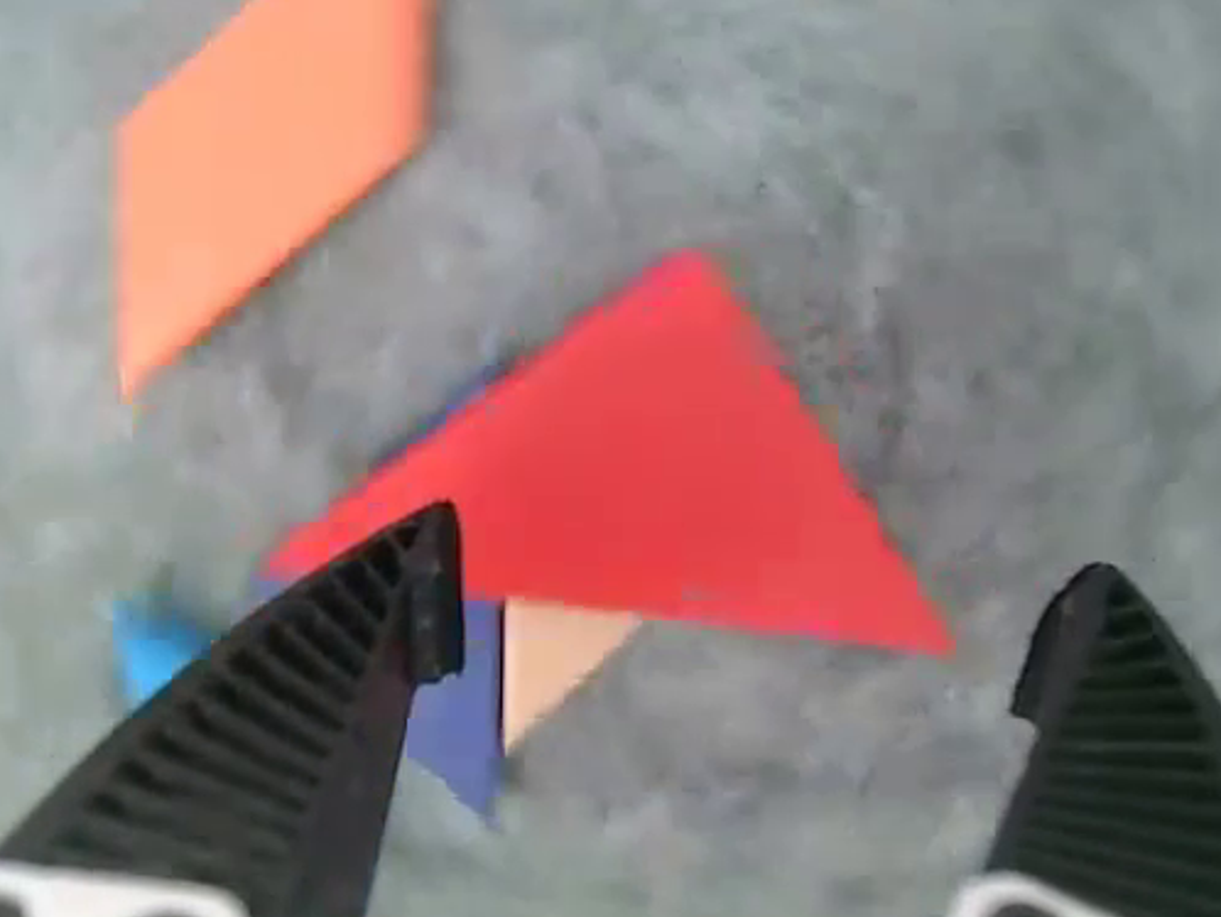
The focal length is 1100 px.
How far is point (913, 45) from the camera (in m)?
0.15
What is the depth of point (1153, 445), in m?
0.16
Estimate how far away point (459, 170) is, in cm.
14.8
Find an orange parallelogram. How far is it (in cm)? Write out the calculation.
Position in the image: (268, 133)
Edge pixels: (199, 50), (346, 208)
Size in pixels = √((346 − 199)² + (208 − 50)²) = 216 px
Physical size ≈ 2.6 cm
Depth = focal length × physical size / size in pixels = 1100 × 2.6 / 216 = 13.2 cm
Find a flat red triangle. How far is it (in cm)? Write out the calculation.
Position in the image: (648, 467)
Edge pixels: (609, 612), (648, 271)
Size in pixels = √((648 − 609)² + (612 − 271)²) = 343 px
Physical size ≈ 4.7 cm
Depth = focal length × physical size / size in pixels = 1100 × 4.7 / 343 = 15.1 cm
